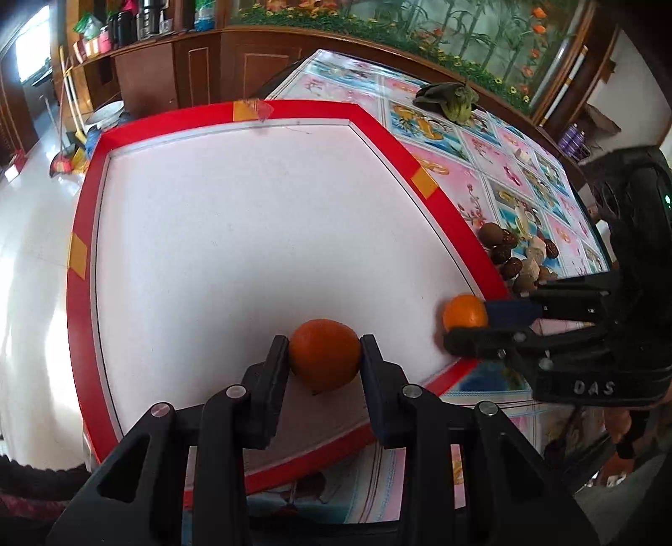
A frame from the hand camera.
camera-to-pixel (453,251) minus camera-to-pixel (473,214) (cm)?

Close to -4.9 cm.

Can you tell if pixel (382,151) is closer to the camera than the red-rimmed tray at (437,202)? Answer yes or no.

No.

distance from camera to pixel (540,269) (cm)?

About 20.0 cm.

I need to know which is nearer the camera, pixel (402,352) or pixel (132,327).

Pixel (132,327) is nearer the lens.

